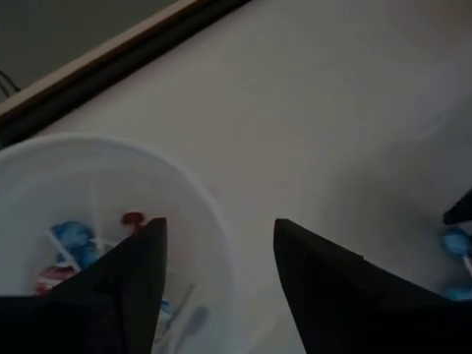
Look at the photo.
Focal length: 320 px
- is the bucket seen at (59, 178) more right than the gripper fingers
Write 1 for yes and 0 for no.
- 0
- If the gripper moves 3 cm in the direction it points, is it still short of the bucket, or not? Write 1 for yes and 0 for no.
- 1
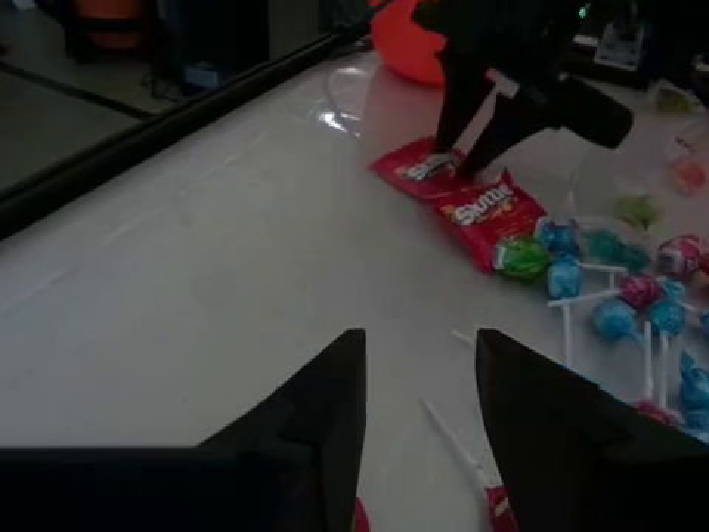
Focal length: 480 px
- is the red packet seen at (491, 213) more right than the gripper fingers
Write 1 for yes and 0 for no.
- 1
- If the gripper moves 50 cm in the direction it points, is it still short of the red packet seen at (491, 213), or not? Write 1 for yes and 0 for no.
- 0
